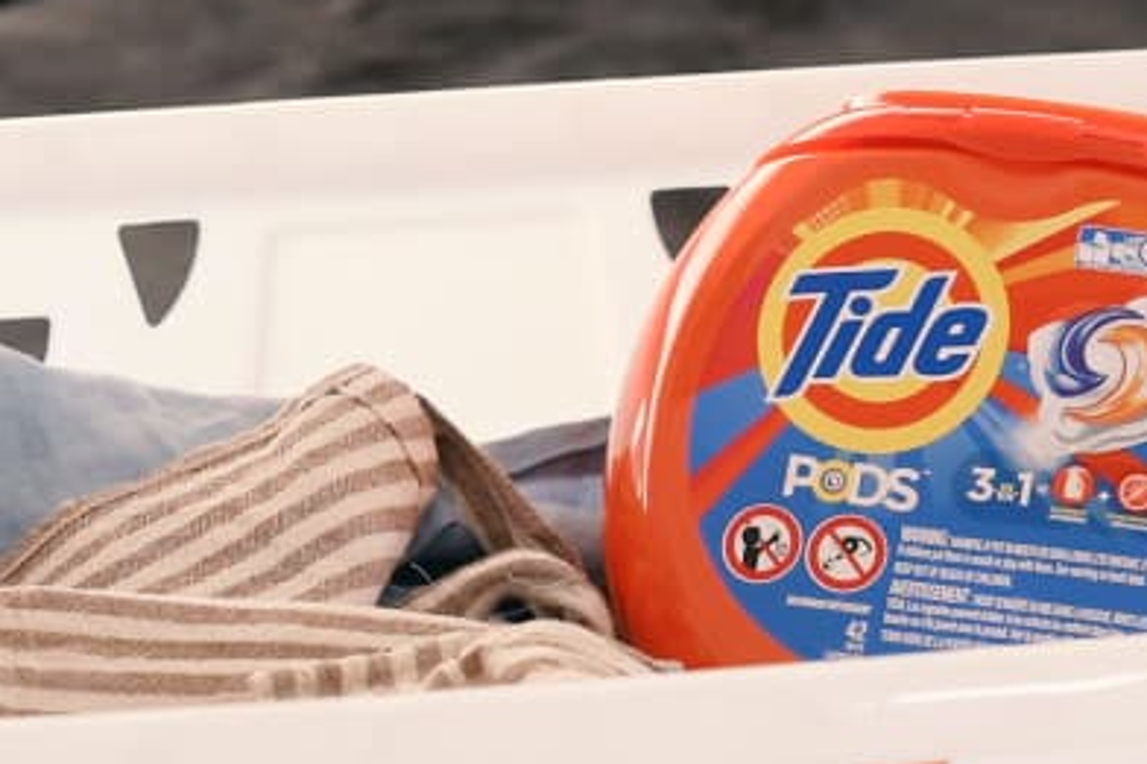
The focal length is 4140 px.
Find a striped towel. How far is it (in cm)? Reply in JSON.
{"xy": [98, 595], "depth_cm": 118.3}
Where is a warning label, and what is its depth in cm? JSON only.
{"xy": [996, 583], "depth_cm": 120.6}
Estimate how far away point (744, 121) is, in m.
1.315
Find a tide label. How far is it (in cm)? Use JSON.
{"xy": [975, 431], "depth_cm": 120.4}
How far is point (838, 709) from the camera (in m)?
1.009
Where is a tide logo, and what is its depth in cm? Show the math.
Position in the image: (885, 329)
Edge pixels: (785, 414), (978, 244)
Span in the image = √((978 − 785)² + (414 − 244)²) = 257 px
True span ≈ 7.5 cm
Distance = focal length × true span ÷ span in the image = 4140 × 7.5 ÷ 257 = 120.8 cm
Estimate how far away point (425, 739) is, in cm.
100.3
